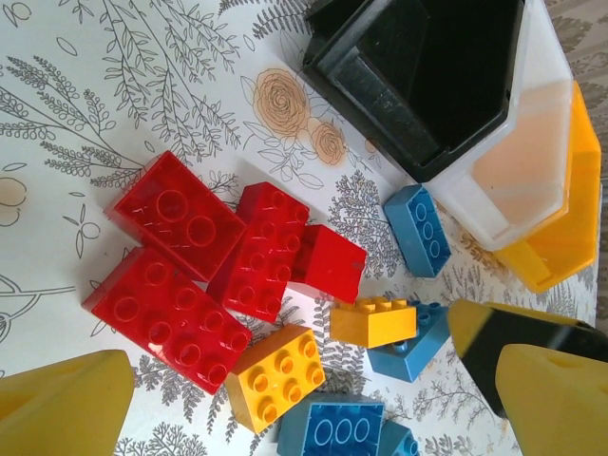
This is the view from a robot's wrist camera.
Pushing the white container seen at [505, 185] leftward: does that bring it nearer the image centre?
Yes
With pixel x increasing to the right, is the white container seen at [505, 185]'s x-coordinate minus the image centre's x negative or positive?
Positive
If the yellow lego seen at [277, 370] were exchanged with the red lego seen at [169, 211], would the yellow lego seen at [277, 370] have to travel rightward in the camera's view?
No
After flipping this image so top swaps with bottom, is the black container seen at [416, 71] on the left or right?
Right
